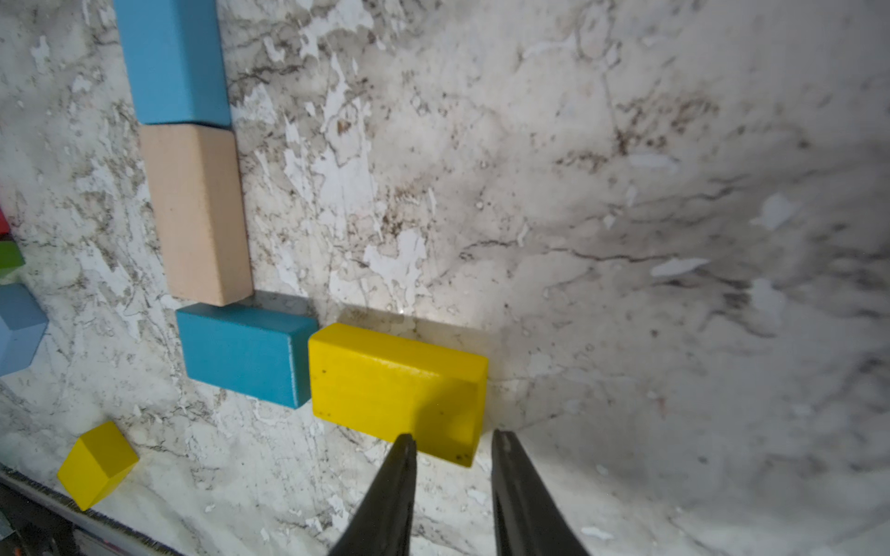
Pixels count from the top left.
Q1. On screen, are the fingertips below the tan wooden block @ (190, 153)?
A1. Yes.

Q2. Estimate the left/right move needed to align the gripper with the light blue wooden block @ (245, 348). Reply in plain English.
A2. 7.7 centimeters left or so.

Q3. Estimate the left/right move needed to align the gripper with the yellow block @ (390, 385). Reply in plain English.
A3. 1.8 centimeters left or so.

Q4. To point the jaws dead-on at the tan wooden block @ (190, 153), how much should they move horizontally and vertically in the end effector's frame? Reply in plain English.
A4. The gripper should go 8.8 centimeters left and 7.5 centimeters up.

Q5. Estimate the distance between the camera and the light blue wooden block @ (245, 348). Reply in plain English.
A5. Estimated at 11.7 centimeters.

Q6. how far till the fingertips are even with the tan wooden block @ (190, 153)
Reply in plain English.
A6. About 4.8 centimeters along the axis.

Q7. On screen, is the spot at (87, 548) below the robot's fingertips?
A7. Yes.

